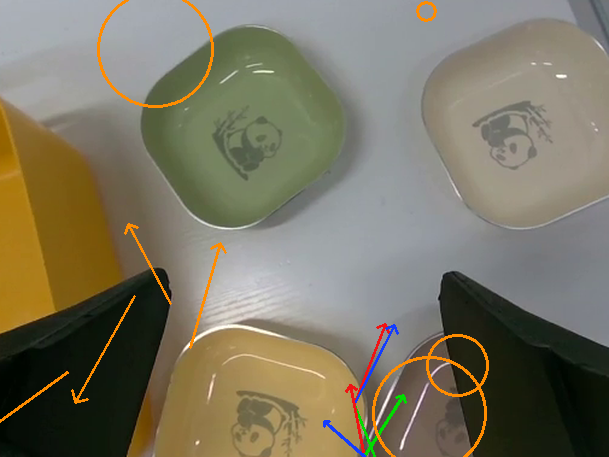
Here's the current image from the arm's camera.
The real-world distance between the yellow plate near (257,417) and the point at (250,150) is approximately 21 centimetres.
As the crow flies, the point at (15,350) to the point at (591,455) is 9 centimetres.
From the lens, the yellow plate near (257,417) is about 37 centimetres away.
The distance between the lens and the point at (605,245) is 35 centimetres.
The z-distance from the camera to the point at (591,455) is 7 centimetres.
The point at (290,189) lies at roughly 38 centimetres from the camera.
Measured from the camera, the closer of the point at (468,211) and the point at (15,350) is the point at (15,350).
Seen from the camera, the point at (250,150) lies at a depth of 39 centimetres.
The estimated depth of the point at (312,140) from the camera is 39 centimetres.
